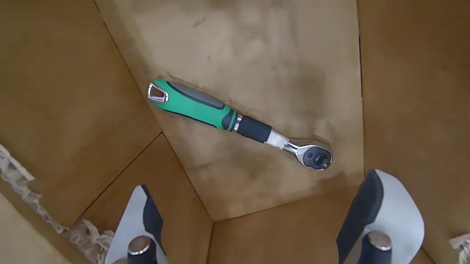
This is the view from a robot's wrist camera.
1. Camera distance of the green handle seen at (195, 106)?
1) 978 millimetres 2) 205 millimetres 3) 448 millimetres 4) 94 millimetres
2
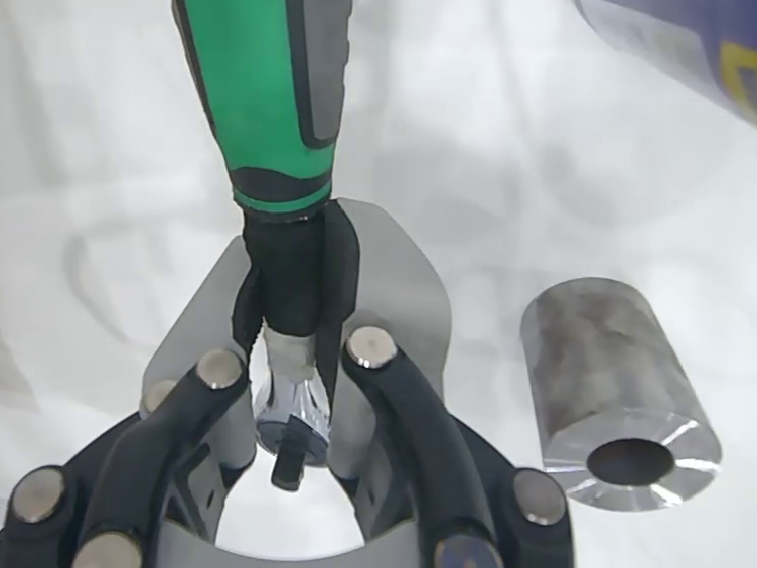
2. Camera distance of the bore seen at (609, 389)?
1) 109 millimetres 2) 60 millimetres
1
